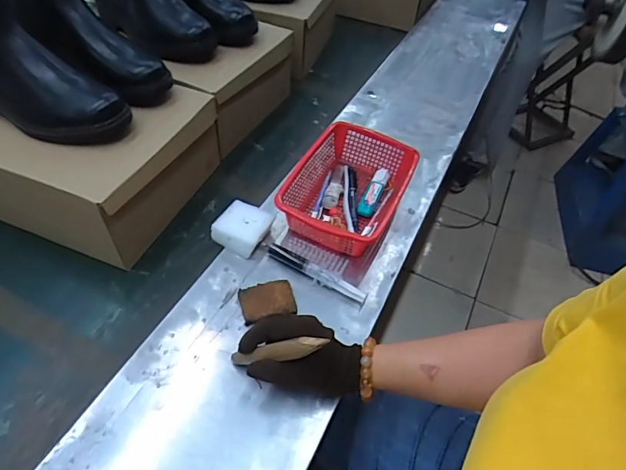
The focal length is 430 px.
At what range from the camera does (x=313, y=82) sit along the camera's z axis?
921mm

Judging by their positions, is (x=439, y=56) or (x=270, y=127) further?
(x=439, y=56)

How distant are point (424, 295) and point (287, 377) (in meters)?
1.074

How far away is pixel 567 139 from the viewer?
2130 millimetres

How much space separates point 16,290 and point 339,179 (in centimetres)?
47.8

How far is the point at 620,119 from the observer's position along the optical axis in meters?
1.571

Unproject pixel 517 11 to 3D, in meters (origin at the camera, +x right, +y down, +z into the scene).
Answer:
(0.566, -0.619, 1.190)

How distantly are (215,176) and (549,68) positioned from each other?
1735 mm

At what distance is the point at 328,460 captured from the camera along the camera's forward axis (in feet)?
1.673

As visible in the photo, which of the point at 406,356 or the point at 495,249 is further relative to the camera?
the point at 495,249

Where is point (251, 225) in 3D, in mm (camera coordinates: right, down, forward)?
(-83, -12, 582)

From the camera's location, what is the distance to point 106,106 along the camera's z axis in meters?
0.538

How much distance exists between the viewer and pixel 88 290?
56.8 centimetres

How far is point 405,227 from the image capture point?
0.652 m

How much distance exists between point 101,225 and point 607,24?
143.5 centimetres

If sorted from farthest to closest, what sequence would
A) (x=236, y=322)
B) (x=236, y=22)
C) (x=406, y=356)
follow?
(x=236, y=22) → (x=236, y=322) → (x=406, y=356)

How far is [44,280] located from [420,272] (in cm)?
134.0

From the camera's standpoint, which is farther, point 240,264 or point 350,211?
point 350,211

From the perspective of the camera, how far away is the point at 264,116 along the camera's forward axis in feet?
2.814

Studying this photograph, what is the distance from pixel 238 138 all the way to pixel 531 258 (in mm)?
1299

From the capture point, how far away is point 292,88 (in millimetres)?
921

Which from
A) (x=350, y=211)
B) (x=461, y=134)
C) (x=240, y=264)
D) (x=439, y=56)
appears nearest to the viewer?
(x=240, y=264)

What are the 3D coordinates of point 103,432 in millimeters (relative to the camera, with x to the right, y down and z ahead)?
(-211, 199, 431)
